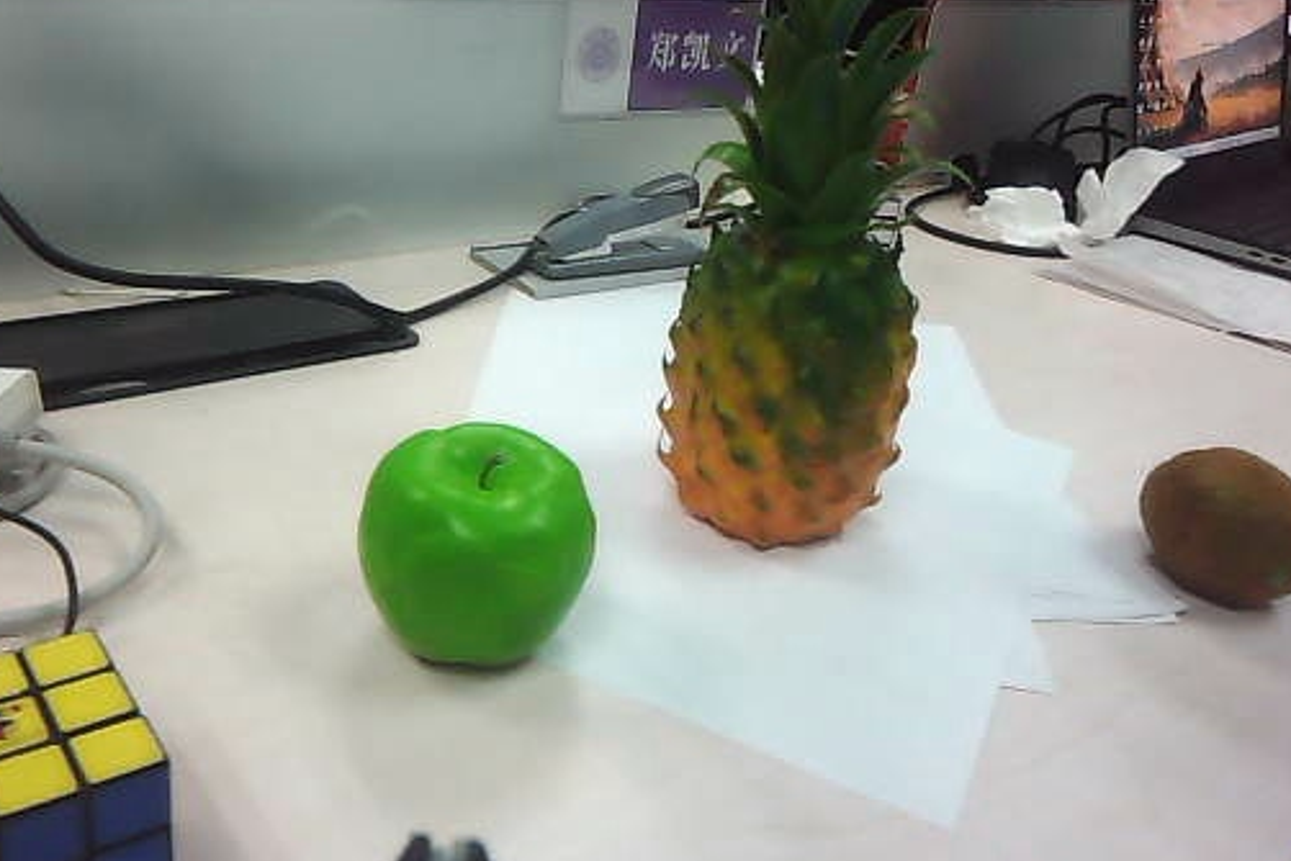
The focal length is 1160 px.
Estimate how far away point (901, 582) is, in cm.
46.4
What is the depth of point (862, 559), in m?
0.48
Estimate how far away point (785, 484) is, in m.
0.46
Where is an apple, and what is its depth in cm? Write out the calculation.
Pixel: (477, 517)
Edges: (464, 664), (486, 421)
Size in pixels = sqrt((486 - 464)^2 + (664 - 421)^2) = 244 px
Physical size ≈ 8.2 cm
Distance = focal length * physical size / size in pixels = 1160 * 8.2 / 244 = 39.0 cm
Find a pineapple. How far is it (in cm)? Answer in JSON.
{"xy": [785, 373], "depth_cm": 43.9}
